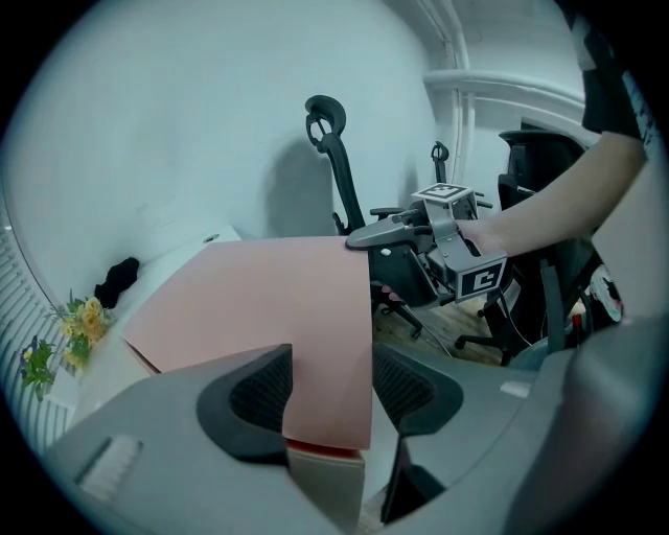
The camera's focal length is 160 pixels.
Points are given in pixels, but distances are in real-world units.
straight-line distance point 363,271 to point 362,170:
110.0 cm
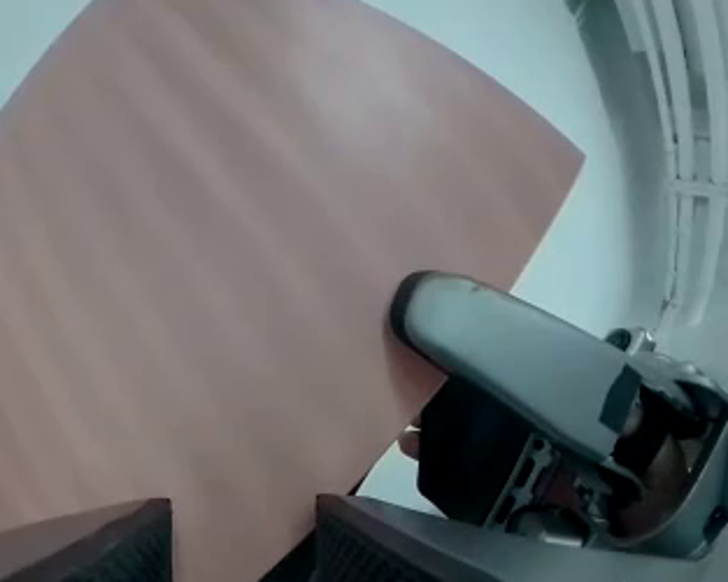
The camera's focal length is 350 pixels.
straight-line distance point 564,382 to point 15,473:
21.1 cm
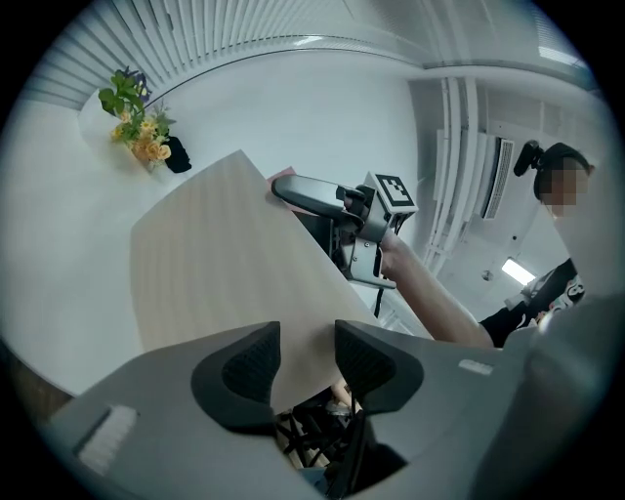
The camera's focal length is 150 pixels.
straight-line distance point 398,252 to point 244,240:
19.0 cm
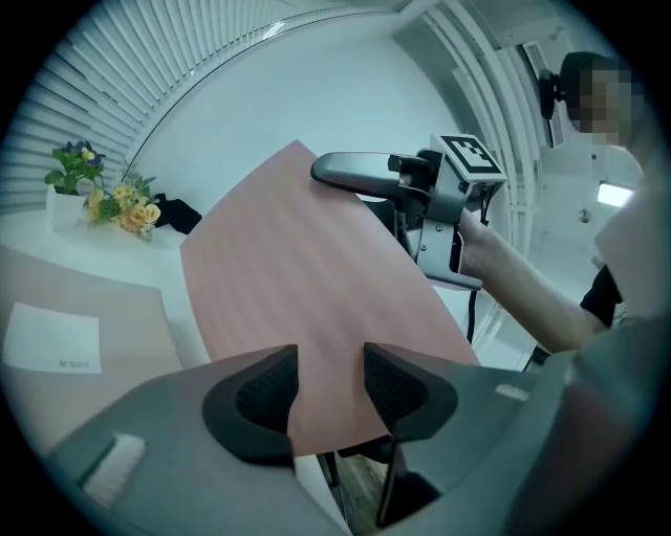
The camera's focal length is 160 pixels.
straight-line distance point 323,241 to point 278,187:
8.4 cm
